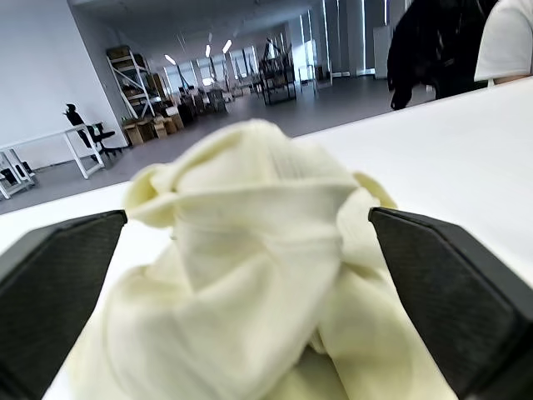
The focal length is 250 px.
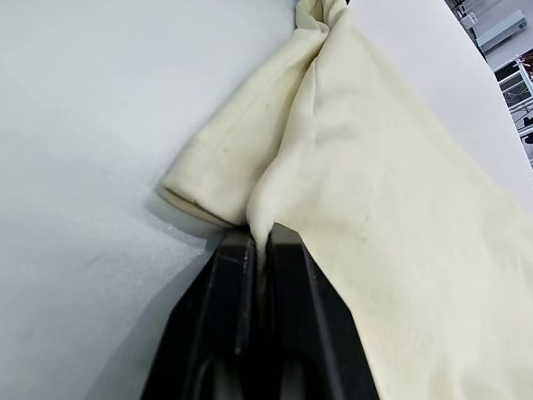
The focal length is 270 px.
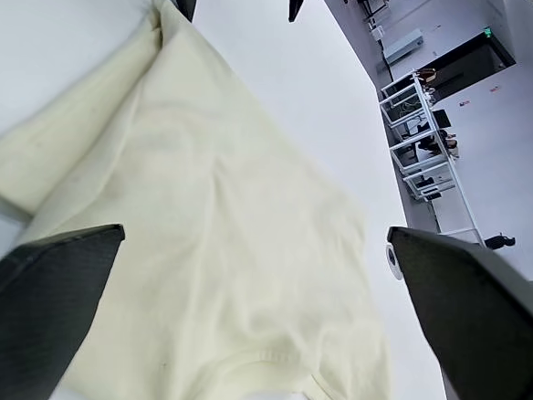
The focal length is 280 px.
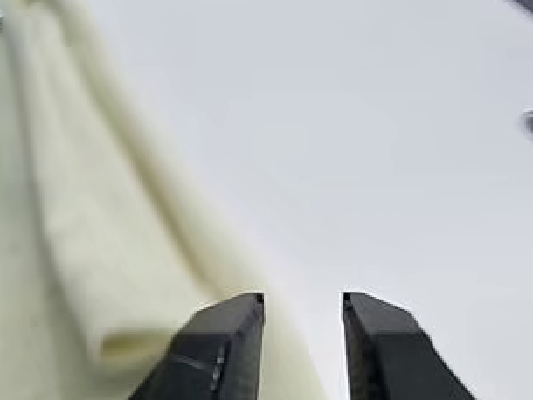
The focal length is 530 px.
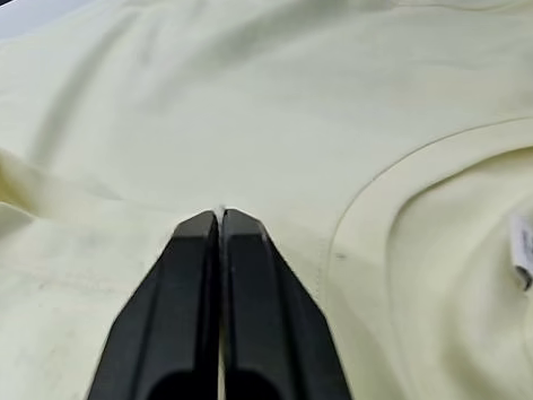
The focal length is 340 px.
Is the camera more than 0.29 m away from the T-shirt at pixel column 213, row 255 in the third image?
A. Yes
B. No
B
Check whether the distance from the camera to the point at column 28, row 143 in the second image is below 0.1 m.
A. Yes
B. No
A
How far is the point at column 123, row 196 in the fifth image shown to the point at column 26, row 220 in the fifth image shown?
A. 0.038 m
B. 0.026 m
A
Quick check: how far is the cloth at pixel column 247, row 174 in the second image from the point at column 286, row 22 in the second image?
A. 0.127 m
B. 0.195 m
A
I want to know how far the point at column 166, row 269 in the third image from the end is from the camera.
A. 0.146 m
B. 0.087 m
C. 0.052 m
A
